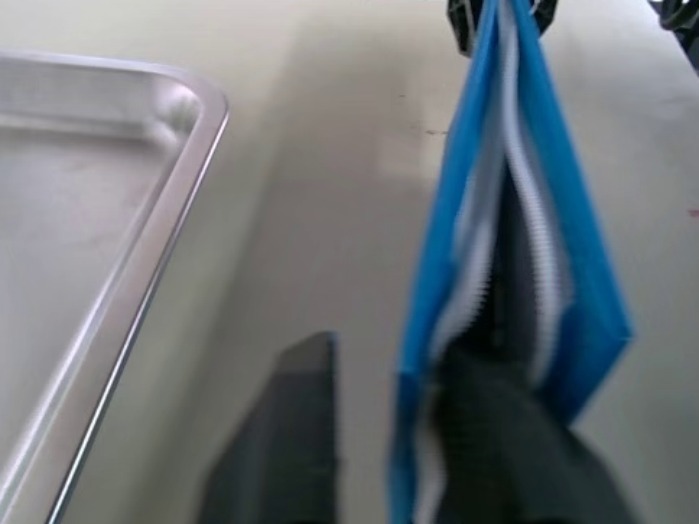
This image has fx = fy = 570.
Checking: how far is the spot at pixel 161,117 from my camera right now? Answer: Roughly 26.0 centimetres from the viewpoint.
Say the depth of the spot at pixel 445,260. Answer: I'd estimate 8.2 centimetres.
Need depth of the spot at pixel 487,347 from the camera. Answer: Roughly 8.9 centimetres.
